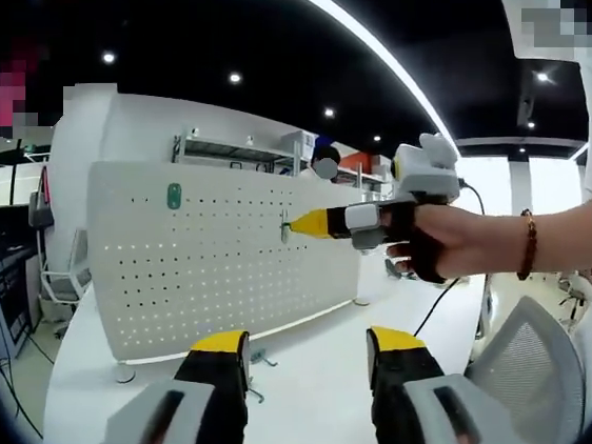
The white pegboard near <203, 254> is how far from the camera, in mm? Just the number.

387

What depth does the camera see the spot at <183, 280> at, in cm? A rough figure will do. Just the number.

36

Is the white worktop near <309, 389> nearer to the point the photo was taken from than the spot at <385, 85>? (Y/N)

Y

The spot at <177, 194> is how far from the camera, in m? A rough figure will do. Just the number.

0.35

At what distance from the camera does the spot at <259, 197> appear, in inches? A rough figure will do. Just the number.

18

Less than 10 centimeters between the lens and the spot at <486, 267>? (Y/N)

N

